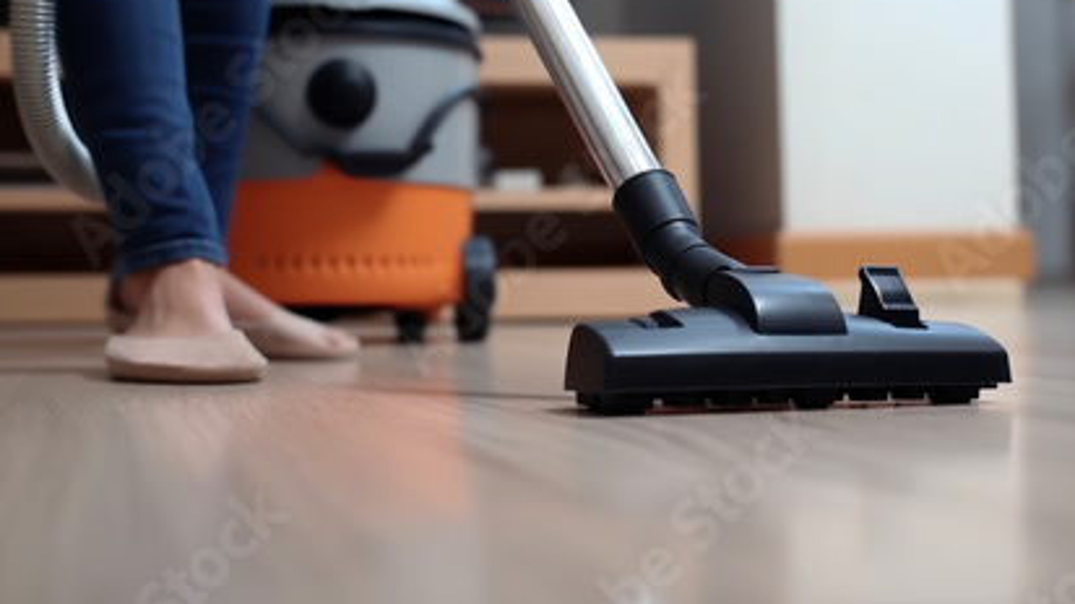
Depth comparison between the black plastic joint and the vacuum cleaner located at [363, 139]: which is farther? vacuum cleaner
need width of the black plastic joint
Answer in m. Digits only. 0.04
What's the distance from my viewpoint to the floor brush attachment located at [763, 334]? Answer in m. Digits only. 1.21
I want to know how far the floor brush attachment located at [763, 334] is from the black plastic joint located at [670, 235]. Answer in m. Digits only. 0.14
